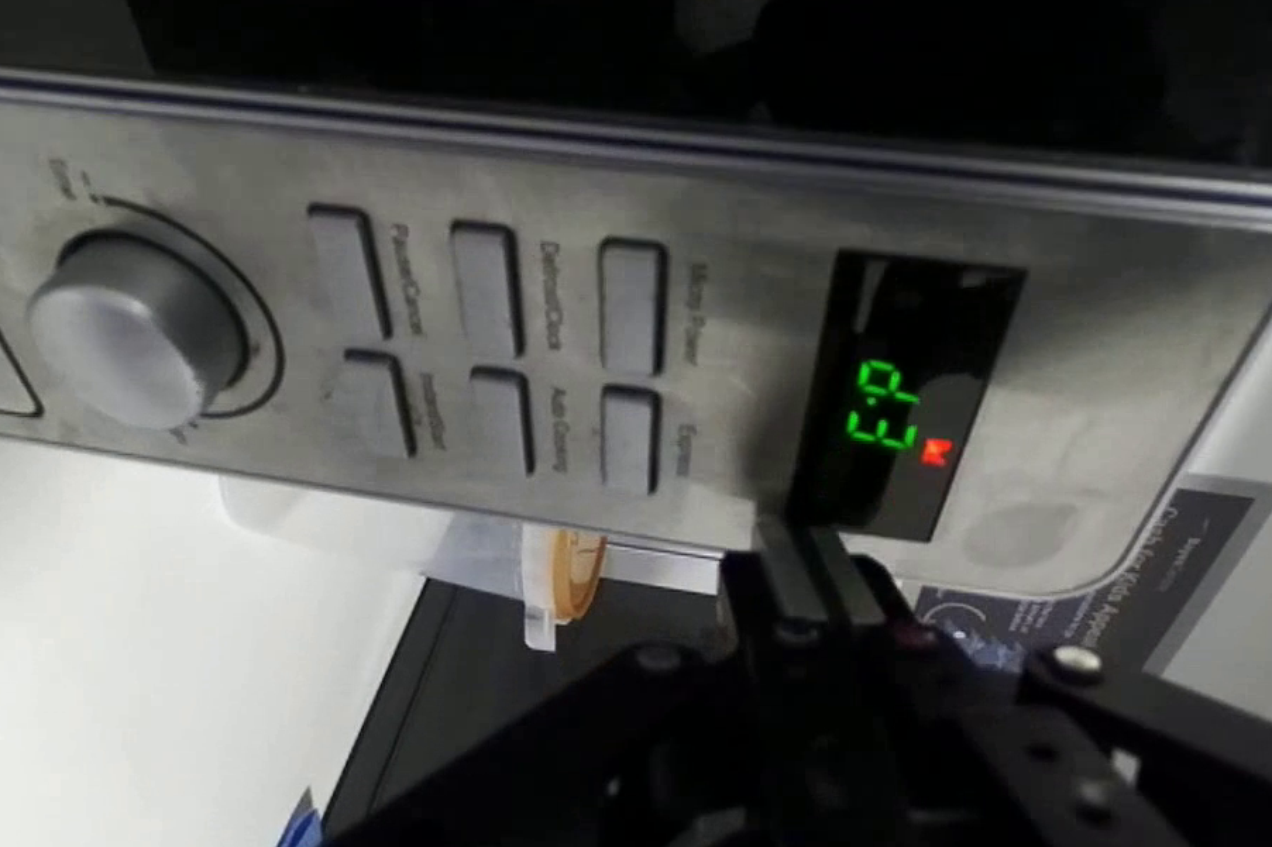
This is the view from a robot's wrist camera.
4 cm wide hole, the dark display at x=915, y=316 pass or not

yes

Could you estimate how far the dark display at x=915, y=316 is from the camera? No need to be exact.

around 14 cm

